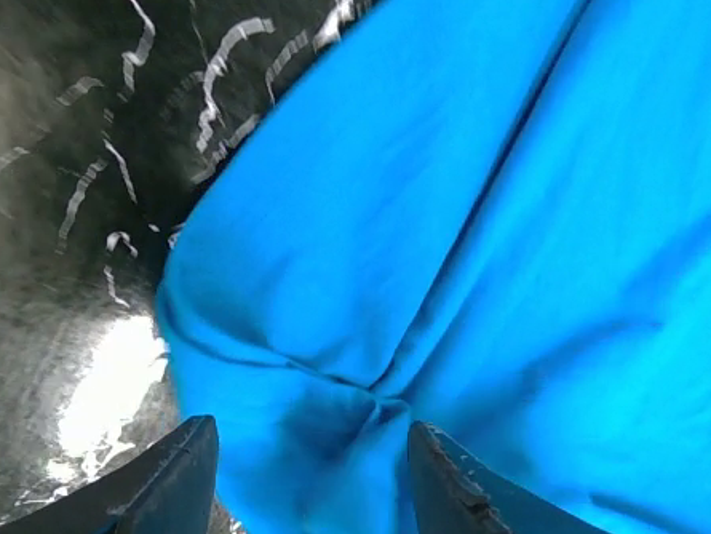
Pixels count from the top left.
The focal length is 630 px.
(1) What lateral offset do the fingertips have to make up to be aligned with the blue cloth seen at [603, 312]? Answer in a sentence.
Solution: In the left-right direction, the blue cloth is displaced from the claw by 10.1 centimetres right.
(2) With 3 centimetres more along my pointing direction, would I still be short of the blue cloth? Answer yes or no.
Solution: yes
